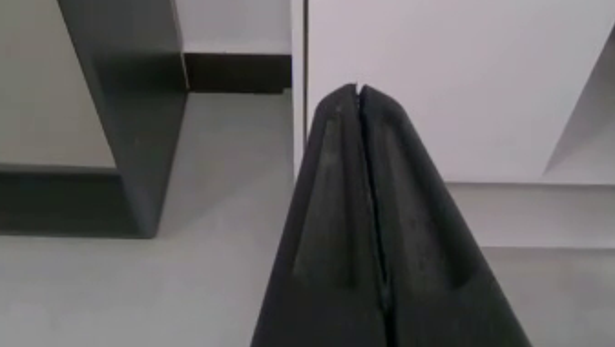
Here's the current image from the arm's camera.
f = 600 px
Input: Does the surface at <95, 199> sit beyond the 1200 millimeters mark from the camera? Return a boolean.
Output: false
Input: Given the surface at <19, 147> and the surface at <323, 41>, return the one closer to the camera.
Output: surface at <323, 41>
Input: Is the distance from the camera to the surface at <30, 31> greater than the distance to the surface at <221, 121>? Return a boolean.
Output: false
